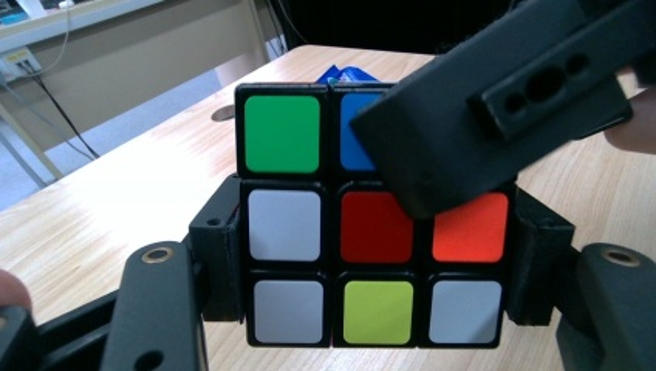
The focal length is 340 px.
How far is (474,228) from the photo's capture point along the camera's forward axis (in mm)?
75

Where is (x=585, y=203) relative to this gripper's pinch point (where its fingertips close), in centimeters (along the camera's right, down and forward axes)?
(17.8, 1.1, 13.1)

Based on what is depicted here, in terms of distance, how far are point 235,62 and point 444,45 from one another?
1.37m

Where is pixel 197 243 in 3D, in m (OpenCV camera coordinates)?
(-0.029, 0.013, 0.074)

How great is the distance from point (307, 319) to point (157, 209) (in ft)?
0.98

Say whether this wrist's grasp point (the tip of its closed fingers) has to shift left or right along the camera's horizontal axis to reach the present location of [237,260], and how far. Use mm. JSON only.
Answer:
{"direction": "left", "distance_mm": 31}

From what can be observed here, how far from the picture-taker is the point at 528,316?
0.249 feet

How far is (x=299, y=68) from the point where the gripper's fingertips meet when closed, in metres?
0.49

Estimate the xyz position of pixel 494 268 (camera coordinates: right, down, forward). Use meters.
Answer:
(0.038, 0.019, 0.077)

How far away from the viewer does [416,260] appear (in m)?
0.08

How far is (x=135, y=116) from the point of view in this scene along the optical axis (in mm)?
2033

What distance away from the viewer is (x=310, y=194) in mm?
75

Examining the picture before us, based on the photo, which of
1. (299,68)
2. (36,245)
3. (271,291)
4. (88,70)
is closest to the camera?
(271,291)

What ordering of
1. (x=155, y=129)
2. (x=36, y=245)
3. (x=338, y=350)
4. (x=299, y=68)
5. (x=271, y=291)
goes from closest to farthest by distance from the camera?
1. (x=271, y=291)
2. (x=338, y=350)
3. (x=36, y=245)
4. (x=155, y=129)
5. (x=299, y=68)

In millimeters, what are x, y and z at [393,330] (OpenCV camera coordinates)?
(16, 35, 81)

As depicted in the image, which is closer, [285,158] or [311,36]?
[285,158]

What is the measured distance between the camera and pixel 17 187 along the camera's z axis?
1.74m

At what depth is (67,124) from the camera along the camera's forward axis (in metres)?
1.31

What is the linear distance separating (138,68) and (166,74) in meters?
0.12

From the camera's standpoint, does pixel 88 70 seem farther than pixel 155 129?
Yes

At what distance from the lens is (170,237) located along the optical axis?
295 mm

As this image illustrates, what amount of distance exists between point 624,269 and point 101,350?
9.8cm

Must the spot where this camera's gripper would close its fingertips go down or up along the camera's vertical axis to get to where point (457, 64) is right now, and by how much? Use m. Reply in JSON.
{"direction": "up", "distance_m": 0.021}

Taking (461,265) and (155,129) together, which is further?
(155,129)

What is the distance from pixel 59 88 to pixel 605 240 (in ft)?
5.36

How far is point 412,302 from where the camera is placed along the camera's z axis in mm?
79

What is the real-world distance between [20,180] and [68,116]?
2.741 ft
